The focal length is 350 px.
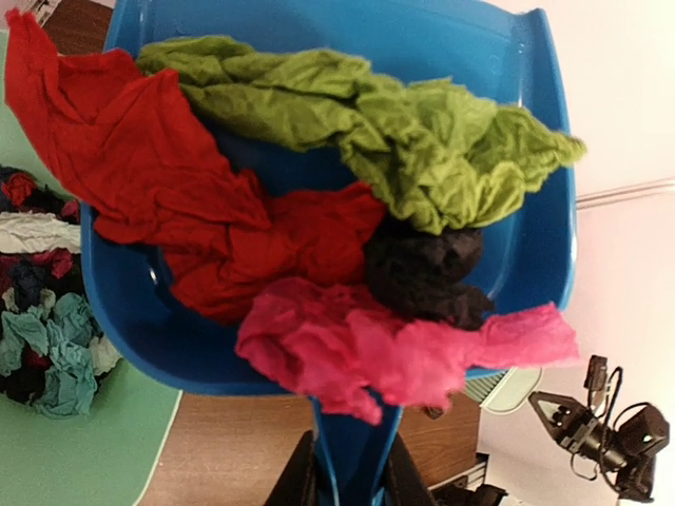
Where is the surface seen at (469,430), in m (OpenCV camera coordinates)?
(0.322, 0.435, 0.818)

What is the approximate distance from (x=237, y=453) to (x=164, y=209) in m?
0.45

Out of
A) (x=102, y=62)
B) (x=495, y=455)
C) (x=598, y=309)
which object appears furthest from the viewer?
(x=495, y=455)

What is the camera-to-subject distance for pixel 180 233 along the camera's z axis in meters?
0.07

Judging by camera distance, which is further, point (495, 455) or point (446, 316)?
point (495, 455)

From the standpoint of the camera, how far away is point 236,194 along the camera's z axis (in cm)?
6.9

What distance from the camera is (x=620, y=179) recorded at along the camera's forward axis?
69.8cm

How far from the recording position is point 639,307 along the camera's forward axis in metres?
0.66

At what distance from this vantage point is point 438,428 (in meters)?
0.72

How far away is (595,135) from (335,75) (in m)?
0.77

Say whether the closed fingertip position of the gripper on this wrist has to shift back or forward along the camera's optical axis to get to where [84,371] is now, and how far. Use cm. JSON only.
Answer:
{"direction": "forward", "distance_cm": 12.1}

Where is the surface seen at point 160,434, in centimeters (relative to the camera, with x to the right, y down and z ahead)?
(-8.7, 8.1, 13.8)

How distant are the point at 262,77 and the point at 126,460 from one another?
191 millimetres

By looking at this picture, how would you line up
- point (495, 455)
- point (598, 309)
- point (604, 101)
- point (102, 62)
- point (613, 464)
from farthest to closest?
point (495, 455), point (598, 309), point (604, 101), point (613, 464), point (102, 62)

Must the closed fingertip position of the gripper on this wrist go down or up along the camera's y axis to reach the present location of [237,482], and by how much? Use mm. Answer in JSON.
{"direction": "down", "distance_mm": 241}

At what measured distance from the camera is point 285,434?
0.46 m

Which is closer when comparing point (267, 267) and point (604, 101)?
point (267, 267)

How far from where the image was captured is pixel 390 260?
0.07 metres

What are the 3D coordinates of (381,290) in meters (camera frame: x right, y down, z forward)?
(0.006, 0.005, 0.065)

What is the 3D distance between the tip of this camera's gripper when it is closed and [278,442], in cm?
42.5

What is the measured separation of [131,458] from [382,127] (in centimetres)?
19.1

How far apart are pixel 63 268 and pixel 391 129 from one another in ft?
0.93

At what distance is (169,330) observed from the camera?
0.249 ft

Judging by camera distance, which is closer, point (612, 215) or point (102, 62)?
point (102, 62)

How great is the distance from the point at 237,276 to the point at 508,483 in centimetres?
108.4

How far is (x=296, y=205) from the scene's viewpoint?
7.6 cm

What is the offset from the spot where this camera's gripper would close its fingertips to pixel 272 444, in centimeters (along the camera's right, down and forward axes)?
(-10.4, 20.0, 35.4)
